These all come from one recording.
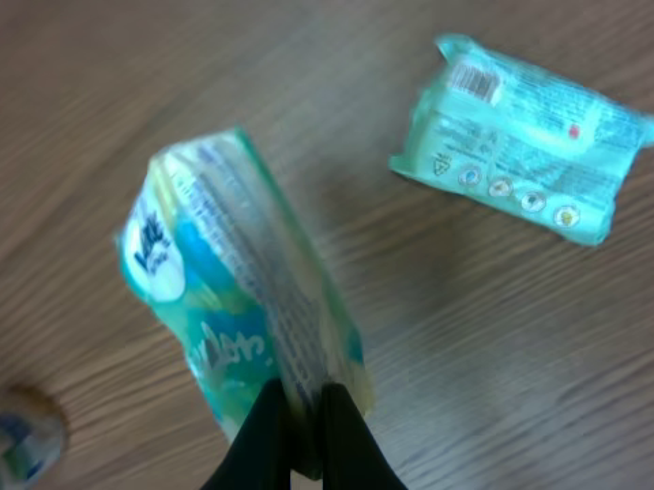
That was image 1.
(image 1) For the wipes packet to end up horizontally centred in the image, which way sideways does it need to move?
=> left
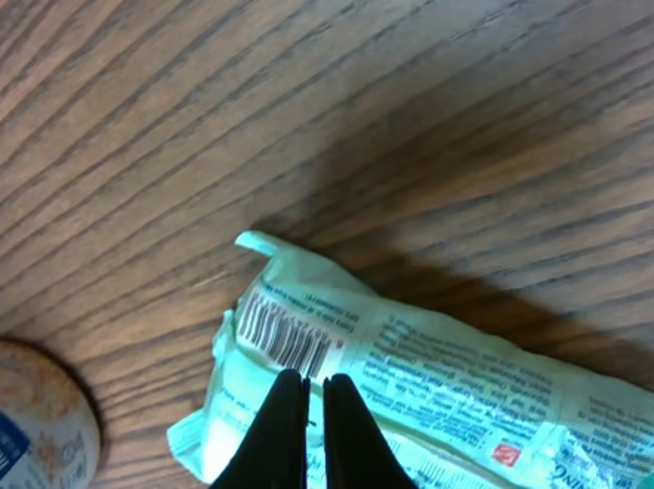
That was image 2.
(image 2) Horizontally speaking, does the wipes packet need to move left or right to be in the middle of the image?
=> left
